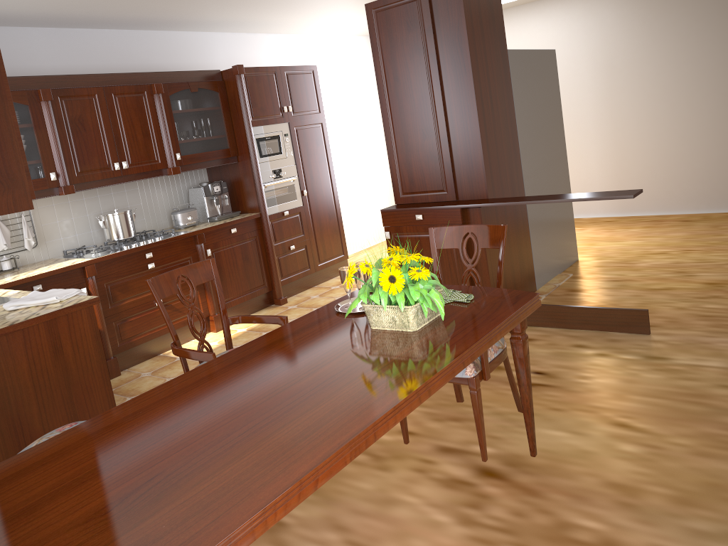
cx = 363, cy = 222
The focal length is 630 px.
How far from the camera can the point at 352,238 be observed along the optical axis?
7208 mm

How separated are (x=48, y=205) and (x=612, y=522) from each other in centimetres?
410

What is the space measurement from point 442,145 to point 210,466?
318cm

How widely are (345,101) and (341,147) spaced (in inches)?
21.4

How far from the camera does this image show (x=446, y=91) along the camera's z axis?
4096 mm

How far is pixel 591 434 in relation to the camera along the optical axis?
8.49 ft

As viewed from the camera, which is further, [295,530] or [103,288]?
[103,288]

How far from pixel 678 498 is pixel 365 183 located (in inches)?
220

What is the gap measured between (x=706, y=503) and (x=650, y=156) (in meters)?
5.15

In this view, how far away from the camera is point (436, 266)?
2.51 metres

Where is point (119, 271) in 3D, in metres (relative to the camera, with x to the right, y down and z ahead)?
(-1.68, 0.34, 4.31)

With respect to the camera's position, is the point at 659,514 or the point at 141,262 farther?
the point at 141,262

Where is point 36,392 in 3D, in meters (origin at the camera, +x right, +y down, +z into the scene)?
(-1.38, 0.71, 2.64)

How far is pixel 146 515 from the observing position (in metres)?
1.12

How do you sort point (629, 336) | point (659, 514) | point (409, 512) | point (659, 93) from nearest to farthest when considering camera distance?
1. point (659, 514)
2. point (409, 512)
3. point (629, 336)
4. point (659, 93)

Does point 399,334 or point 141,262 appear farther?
point 141,262

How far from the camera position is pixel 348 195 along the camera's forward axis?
23.5 ft

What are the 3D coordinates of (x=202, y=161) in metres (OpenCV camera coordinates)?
(-1.29, -0.49, 5.03)

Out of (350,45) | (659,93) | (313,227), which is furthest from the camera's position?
(350,45)

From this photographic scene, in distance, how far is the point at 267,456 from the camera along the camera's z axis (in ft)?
4.16

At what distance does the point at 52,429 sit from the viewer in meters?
2.69

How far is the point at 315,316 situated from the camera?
7.22 feet

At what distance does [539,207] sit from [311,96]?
2400 mm
